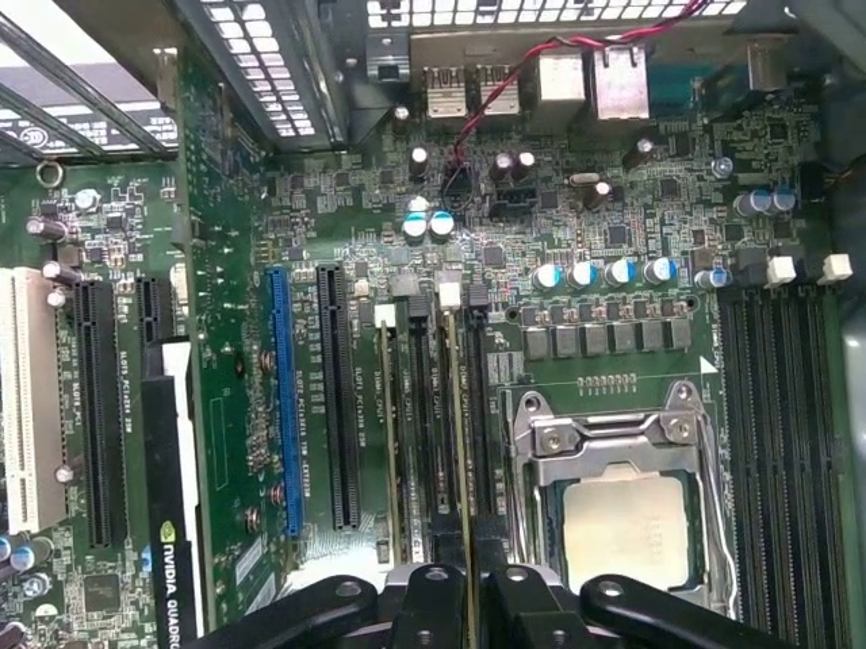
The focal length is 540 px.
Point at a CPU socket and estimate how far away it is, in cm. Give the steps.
Location: (623, 527)
Endpoints: (510, 510), (720, 497)
Span in pixels = √((720 - 510)² + (510 - 497)²) = 210 px
True span ≈ 7.5 cm
Distance = focal length · true span / span in pixels = 540 · 7.5 / 210 = 19.3 cm
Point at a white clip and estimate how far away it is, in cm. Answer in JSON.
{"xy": [449, 290], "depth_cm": 17.3}
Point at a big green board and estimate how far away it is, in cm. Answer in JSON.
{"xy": [609, 202], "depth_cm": 19.5}
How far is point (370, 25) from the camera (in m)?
0.152
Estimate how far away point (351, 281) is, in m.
0.190
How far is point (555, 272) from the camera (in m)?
0.186
